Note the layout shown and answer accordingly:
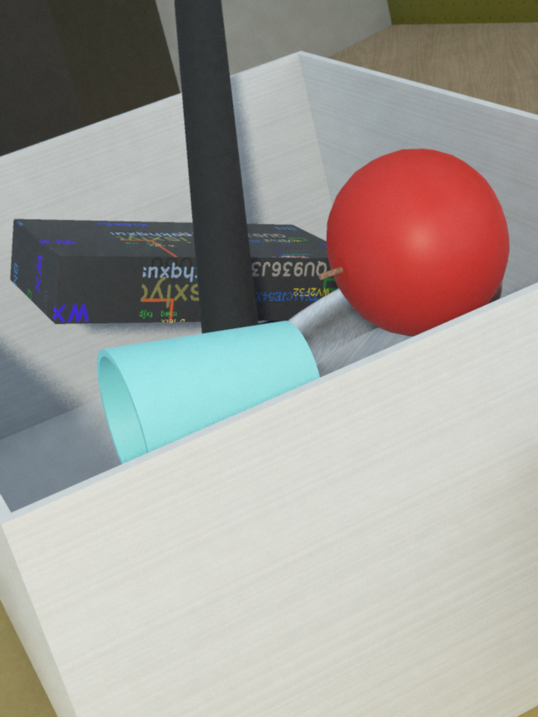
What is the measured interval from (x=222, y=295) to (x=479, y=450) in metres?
0.16

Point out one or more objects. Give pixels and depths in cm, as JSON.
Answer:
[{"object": "box", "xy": [155, 270], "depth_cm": 65.7}]

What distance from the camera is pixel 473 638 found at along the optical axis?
0.47m

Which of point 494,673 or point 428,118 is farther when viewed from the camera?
point 428,118

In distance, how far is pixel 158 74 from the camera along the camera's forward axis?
235.4 cm

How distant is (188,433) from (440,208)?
134 mm

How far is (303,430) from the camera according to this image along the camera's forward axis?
16.24 inches

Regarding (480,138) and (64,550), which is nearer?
(64,550)

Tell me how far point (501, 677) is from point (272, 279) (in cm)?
27.3

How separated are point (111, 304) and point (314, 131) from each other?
0.23m

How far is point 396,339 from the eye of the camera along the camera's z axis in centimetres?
60.0

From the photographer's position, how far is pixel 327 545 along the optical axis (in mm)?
432

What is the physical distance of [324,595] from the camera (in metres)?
0.44

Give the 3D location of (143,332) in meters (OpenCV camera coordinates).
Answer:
(-0.080, -0.017, 0.818)

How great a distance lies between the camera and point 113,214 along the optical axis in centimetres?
78.4

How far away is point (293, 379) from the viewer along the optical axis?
1.686ft

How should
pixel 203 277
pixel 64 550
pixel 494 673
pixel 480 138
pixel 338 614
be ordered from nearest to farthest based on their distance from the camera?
pixel 64 550, pixel 338 614, pixel 494 673, pixel 203 277, pixel 480 138

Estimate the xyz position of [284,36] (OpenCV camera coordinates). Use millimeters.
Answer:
(54, -1111, 4431)
